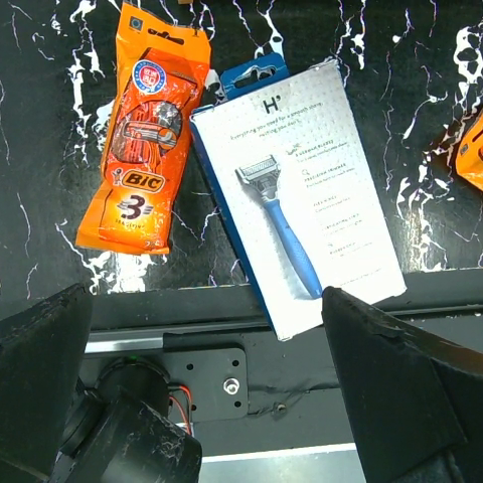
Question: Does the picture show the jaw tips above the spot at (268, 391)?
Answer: Yes.

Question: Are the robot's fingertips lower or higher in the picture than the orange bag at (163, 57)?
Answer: Lower.

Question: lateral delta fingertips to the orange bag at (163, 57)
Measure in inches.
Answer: Left by 1.5 inches.

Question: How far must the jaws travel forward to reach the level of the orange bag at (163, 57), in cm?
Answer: 21.3 centimetres.

